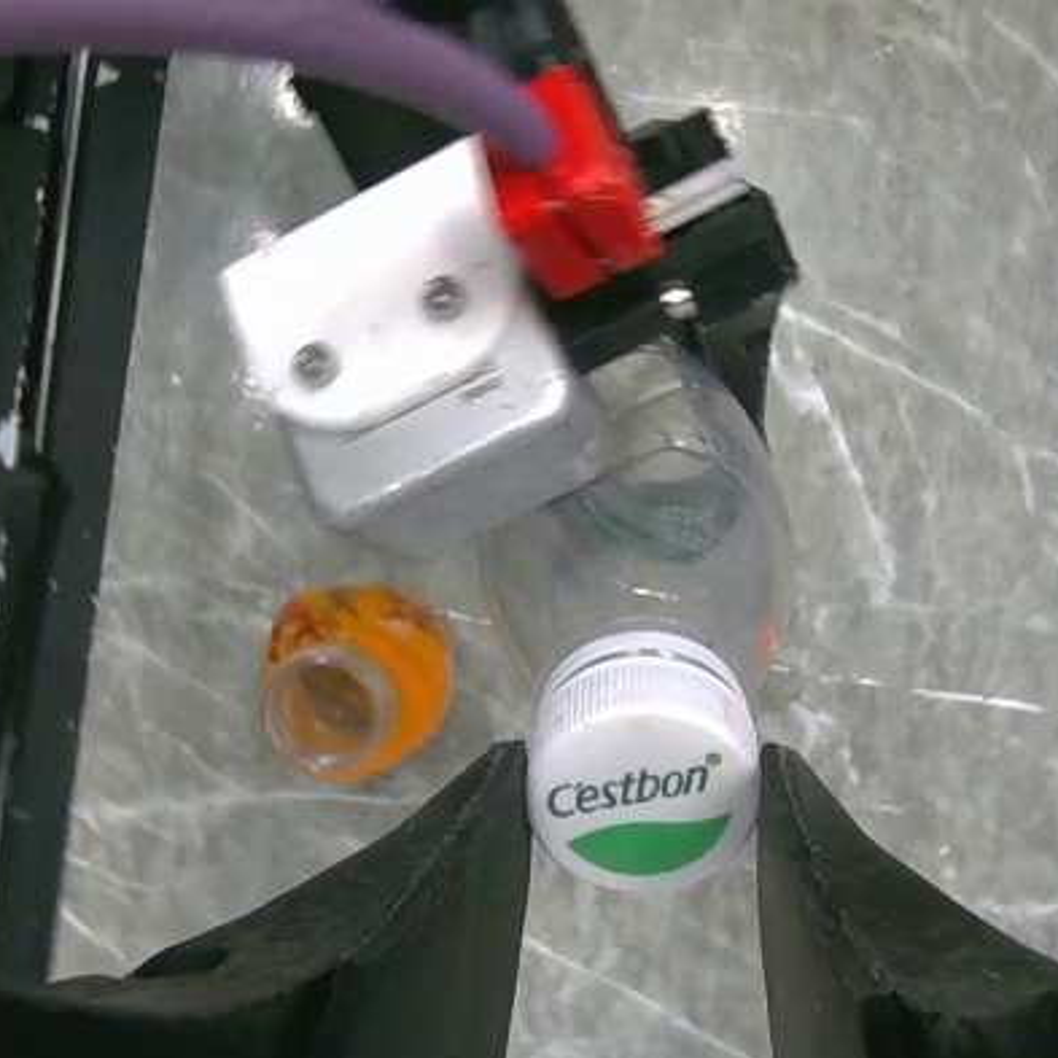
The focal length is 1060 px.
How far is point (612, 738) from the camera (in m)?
0.137
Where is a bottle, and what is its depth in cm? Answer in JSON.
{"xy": [356, 658], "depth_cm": 31.8}
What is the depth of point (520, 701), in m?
0.434
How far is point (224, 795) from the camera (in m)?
0.420
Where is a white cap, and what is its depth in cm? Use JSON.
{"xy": [644, 752], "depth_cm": 13.8}
